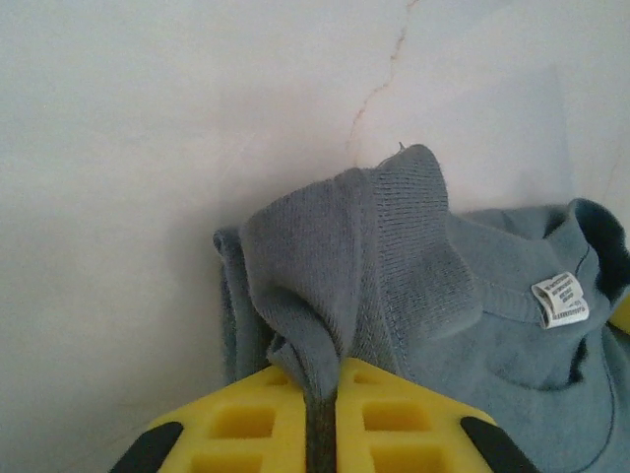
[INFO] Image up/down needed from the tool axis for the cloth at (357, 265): up
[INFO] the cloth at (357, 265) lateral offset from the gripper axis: 0.3 inches right
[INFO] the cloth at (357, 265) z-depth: 3.3 inches
